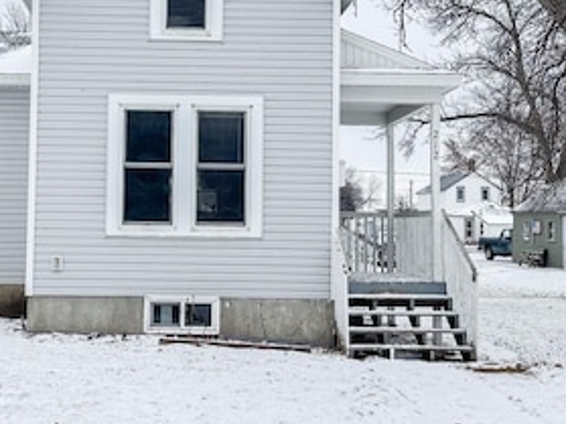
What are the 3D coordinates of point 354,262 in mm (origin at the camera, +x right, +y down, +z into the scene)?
(1166, 843, 14845)

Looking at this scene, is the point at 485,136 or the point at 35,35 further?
the point at 485,136

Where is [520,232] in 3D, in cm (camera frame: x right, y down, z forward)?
(1037, 85, 3979)

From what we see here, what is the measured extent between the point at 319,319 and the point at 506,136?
47277 mm

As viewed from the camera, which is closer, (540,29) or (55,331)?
(55,331)

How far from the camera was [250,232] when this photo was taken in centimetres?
1130

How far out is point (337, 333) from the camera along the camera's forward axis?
446 inches

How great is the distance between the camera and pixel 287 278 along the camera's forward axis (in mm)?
11430

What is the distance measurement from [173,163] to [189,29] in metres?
1.80

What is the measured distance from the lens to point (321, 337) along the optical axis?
11449 millimetres

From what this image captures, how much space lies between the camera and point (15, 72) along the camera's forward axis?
12.0m

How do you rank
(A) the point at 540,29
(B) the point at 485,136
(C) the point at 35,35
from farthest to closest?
(B) the point at 485,136 → (A) the point at 540,29 → (C) the point at 35,35

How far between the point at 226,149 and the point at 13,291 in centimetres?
389

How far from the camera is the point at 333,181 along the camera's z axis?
11.5 metres

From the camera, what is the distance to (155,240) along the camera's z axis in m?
11.2

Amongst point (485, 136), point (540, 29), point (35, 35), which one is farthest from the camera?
point (485, 136)

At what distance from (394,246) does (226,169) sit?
3.63 m

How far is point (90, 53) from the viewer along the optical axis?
36.3ft

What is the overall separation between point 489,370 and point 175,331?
12.6 feet

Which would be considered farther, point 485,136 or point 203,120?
point 485,136

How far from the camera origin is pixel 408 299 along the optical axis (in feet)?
37.7

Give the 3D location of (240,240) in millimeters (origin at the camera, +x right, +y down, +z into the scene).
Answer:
(-569, 367, 11317)

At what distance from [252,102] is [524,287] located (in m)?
16.4
